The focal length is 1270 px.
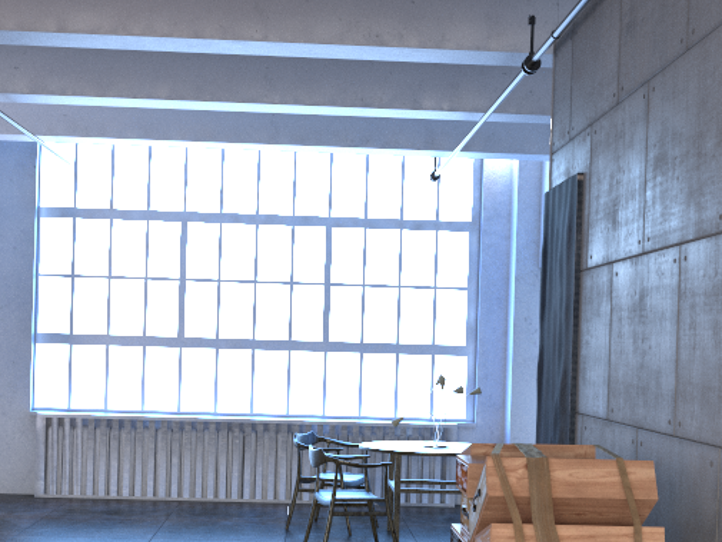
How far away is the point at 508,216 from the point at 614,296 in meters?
7.97

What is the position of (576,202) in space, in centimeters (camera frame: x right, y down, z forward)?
(106, -33, 625)

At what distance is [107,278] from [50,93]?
3.86 m

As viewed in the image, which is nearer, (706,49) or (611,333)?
(706,49)

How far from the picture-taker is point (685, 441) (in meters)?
4.40

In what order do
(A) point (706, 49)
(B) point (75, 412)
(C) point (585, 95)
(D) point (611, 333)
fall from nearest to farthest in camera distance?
1. (A) point (706, 49)
2. (D) point (611, 333)
3. (C) point (585, 95)
4. (B) point (75, 412)

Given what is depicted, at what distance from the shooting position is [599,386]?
5.70 meters

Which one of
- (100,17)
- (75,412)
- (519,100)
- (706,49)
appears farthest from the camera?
(75,412)

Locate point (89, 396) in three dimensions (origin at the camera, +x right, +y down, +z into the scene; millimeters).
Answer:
(-2850, 1322, 13241)

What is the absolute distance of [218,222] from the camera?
13406 millimetres

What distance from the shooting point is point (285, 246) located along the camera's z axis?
13435 millimetres

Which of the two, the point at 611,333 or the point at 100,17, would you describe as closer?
the point at 611,333

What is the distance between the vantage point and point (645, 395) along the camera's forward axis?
4938 mm

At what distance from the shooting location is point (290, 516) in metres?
11.1

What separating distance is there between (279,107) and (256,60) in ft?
1.31

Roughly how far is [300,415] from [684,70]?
30.0ft

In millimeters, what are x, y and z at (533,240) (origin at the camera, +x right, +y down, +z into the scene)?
(1776, -303, 13048)

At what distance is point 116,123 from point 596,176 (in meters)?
6.71

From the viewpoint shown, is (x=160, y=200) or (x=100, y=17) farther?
(x=160, y=200)

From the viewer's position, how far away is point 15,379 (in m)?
13.1

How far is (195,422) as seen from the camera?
13167 mm

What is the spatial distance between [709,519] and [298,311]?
949 cm

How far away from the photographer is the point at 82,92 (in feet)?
32.0
